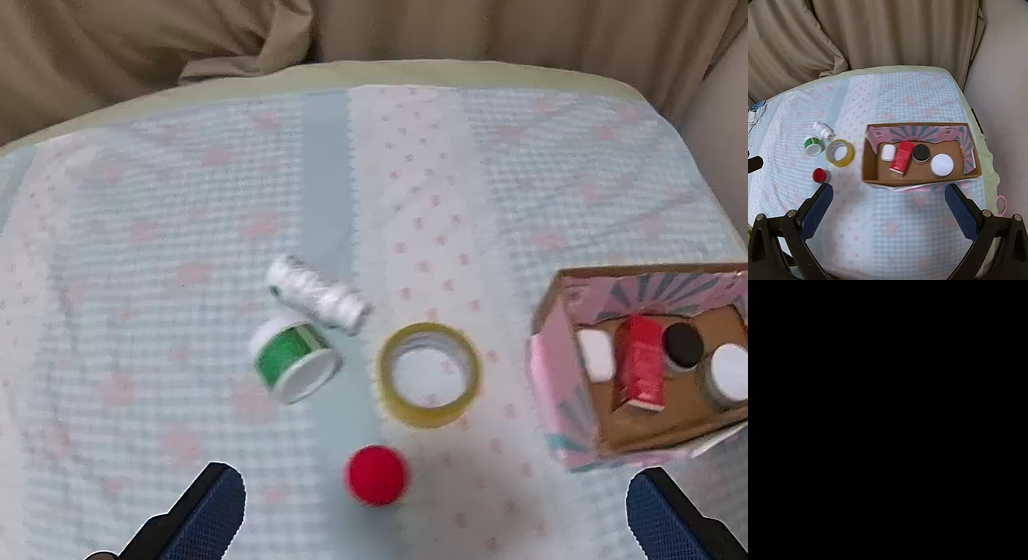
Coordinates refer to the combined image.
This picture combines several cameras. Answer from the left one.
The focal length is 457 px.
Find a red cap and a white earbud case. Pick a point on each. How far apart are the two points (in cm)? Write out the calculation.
Red cap: pixel (377, 474), depth ≈ 36.9 cm
White earbud case: pixel (597, 355), depth ≈ 45.3 cm
Offset in the image plane ≈ 23.8 cm
Depth offset = 45.3 - 36.9 = 8.4 cm
Straight-line distance = √(offset in the image plane² + depth offset²) = √(23.8² + 8.4²) = 25.2 cm
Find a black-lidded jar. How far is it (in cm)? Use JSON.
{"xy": [683, 344], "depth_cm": 44.4}
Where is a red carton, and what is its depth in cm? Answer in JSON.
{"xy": [639, 365], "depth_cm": 43.0}
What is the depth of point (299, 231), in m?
0.51
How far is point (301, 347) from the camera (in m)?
0.39
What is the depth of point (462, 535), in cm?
38.6
